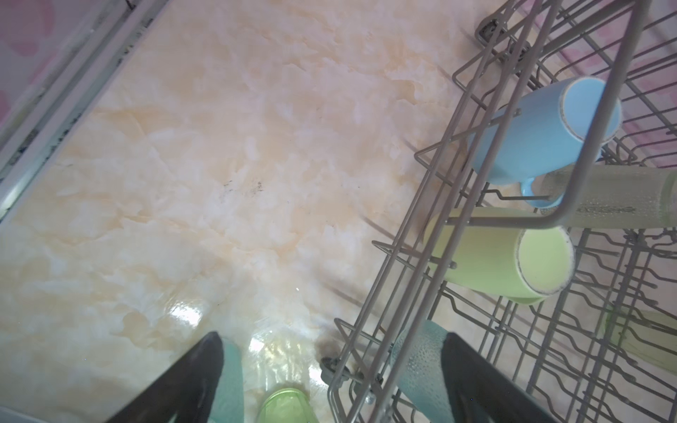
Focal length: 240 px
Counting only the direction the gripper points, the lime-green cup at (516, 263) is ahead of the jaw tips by 8 cm.
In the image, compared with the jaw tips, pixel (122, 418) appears lower.
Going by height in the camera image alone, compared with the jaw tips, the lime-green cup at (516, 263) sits higher.
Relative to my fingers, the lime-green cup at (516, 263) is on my right.
